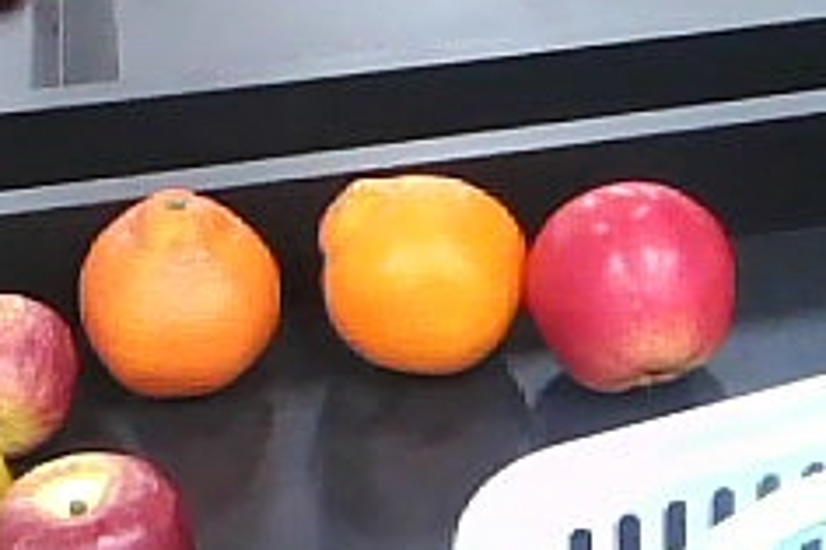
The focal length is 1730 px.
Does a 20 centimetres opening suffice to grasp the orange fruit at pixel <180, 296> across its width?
yep
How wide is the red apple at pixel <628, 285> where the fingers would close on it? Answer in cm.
9.1 centimetres
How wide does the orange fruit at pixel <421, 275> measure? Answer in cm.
9.0 centimetres
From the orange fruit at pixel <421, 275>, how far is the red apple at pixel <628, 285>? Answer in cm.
9.2 centimetres
